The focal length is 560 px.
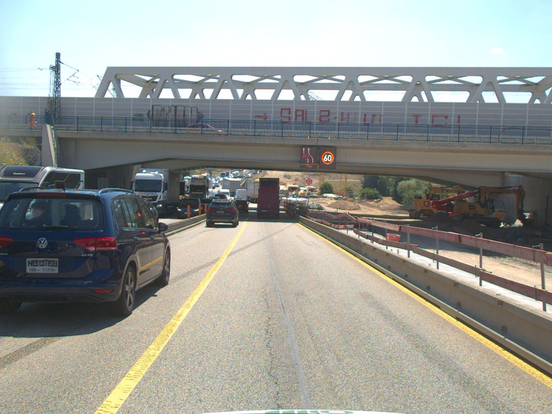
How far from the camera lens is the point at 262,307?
27.2 ft

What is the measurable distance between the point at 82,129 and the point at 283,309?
4898cm

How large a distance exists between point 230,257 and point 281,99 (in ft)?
147

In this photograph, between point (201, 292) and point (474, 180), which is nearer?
point (201, 292)

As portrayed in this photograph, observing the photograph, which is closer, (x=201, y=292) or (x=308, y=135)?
(x=201, y=292)

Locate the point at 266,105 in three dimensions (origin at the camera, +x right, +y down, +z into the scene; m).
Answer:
(-1.00, -10.32, 59.26)

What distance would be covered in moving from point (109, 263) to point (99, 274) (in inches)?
11.2

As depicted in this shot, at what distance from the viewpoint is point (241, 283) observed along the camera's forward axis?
10771mm

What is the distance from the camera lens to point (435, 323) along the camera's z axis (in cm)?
721

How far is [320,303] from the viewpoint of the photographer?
871cm

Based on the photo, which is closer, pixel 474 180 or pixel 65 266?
pixel 65 266

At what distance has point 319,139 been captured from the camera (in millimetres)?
55242

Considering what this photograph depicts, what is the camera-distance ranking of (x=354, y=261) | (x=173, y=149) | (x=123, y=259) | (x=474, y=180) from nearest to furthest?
(x=123, y=259) → (x=354, y=261) → (x=173, y=149) → (x=474, y=180)

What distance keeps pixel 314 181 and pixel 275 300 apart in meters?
35.7

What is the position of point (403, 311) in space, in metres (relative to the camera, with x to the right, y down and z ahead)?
(1.86, 1.45, 8.15)

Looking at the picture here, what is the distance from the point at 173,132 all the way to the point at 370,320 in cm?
4526

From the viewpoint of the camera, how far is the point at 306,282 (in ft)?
35.6

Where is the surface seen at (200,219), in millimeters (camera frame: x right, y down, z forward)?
(-5035, 811, 37466)

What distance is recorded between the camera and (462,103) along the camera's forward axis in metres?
55.1

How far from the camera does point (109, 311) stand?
6.44m

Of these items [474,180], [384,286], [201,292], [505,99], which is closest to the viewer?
[201,292]

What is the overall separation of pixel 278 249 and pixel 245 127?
42.8 meters

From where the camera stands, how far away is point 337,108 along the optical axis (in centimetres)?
5769
